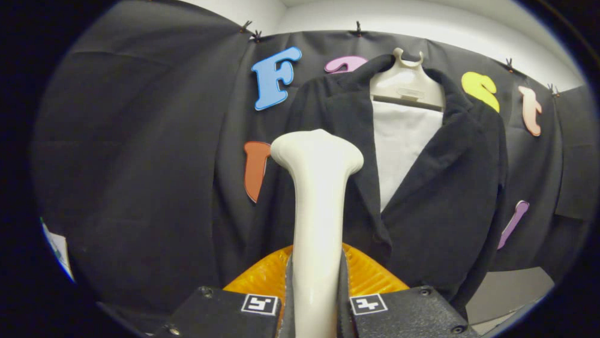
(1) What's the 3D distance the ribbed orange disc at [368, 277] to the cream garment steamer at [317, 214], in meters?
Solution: 0.056 m.
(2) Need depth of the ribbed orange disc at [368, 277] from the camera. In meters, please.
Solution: 0.087 m.
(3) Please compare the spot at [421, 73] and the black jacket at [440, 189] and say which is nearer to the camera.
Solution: The black jacket at [440, 189].
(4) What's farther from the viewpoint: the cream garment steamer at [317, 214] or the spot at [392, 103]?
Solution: The spot at [392, 103].
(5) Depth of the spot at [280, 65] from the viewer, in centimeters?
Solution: 81.2 cm.
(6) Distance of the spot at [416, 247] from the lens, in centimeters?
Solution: 21.5 cm.
